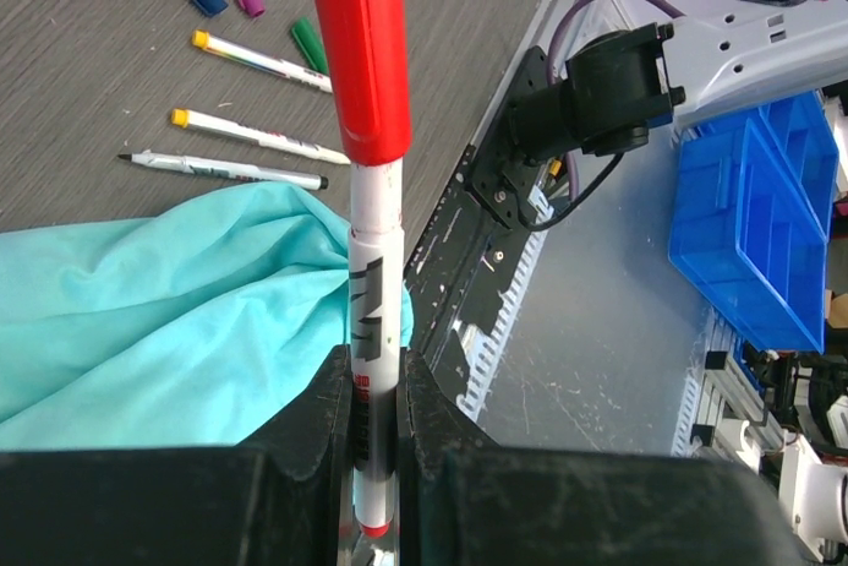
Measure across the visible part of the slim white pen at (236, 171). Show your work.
Real span ≈ 13.2 cm
Endpoints: (119, 155), (327, 184)
Apparent span = √((327 − 119)² + (184 − 155)²) = 210 px
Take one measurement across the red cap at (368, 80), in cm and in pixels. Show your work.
Real span ≈ 1.1 cm
Endpoints: (332, 84), (408, 77)
Apparent span = √((408 − 332)² + (84 − 77)²) = 76 px
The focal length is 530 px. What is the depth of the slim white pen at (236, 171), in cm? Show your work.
Distance from the camera = focal length × real span / apparent span = 530 × 13.2 / 210 = 33.3 cm
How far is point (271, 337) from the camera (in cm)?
30.9
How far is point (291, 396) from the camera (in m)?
0.31
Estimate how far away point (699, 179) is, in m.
0.69
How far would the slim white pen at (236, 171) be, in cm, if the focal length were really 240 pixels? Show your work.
Distance from the camera = focal length × real span / apparent span = 240 × 13.2 / 210 = 15.1 cm
